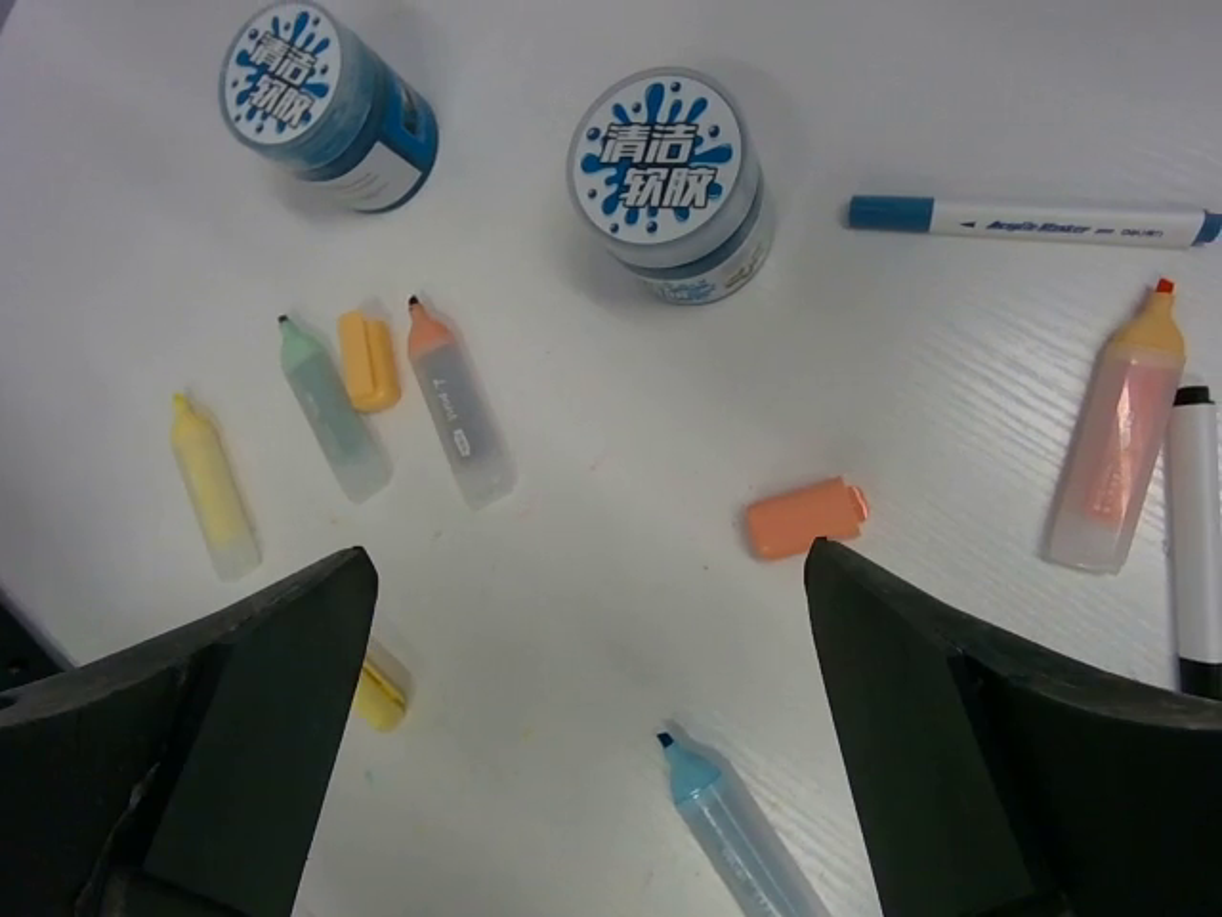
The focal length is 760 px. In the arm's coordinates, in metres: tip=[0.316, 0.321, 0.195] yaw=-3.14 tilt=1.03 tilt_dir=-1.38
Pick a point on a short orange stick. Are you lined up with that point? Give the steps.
Short orange stick: pixel (806, 516)
Going straight down, the gripper lands at: (728, 560)
Gap right in the picture ≈ 0.033 m
Gap up in the picture ≈ 0.016 m
Picture right, in the arm's axes = (cos(yaw), sin(yaw)) = (cos(-3.14), sin(-3.14)) = (-1.000, -0.002)
Picture up, in the arm's axes = (-sin(yaw), cos(yaw)) = (0.002, -1.000)
Move = gap right * picture right + gap up * picture up = 0.033 * (-1.000, -0.002) + 0.016 * (0.002, -1.000) = (-0.033, -0.016) m
Target = tip + move = (0.316, 0.321) + (-0.033, -0.016) = (0.283, 0.305) m
Distance to move = sqrt((-0.033)^2 + (-0.016)^2) = 0.037 m
Lined up (within 0.02 m)? 0.037 >= 0.02, so no
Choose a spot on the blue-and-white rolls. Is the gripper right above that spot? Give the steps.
Blue-and-white rolls: pixel (669, 182)
Going straight down, the gripper lands at: (728, 560)
Gap right in the picture ≈ -0.003 m
Gap up in the picture ≈ 0.123 m
Picture right, in the arm's axes = (cos(yaw), sin(yaw)) = (cos(-3.14), sin(-3.14)) = (-1.000, -0.002)
Picture up, in the arm's axes = (-sin(yaw), cos(yaw)) = (0.002, -1.000)
Move = gap right * picture right + gap up * picture up = -0.003 * (-1.000, -0.002) + 0.123 * (0.002, -1.000) = (0.003, -0.123) m
Target = tip + move = (0.316, 0.321) + (0.003, -0.123) = (0.319, 0.198) m
Distance to move = sqrt(0.003^2 + (-0.123)^2) = 0.123 m
Lined up (within 0.02 m)? 0.123 >= 0.02, so no
